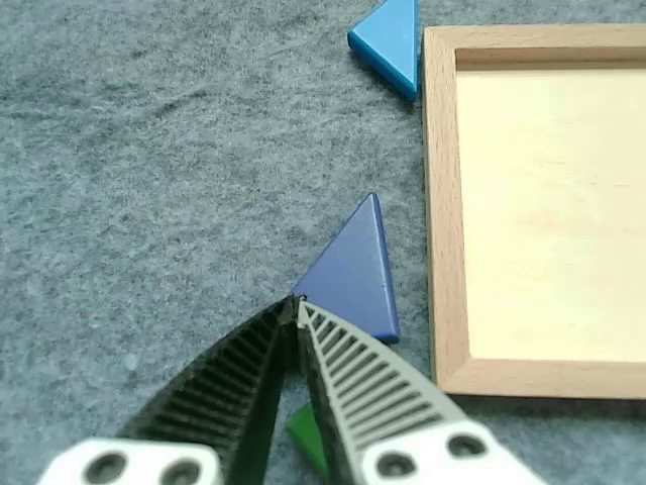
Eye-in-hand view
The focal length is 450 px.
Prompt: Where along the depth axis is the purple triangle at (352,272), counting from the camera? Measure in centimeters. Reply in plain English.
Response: In this image, the depth of the purple triangle at (352,272) is roughly 13.5 cm.

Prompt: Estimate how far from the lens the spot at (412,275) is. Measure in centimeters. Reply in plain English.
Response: The estimated depth of the spot at (412,275) from the camera is 14.6 cm.

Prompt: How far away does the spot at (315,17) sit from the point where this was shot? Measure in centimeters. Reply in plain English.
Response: The spot at (315,17) is at a depth of 17.3 cm.

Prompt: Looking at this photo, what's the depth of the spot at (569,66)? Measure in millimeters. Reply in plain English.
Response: The spot at (569,66) lies at roughly 156 mm from the camera.

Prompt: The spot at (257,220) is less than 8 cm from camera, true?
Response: no

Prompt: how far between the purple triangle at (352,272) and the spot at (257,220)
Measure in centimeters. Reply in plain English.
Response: The direct distance between the purple triangle at (352,272) and the spot at (257,220) works out to 3.9 cm.

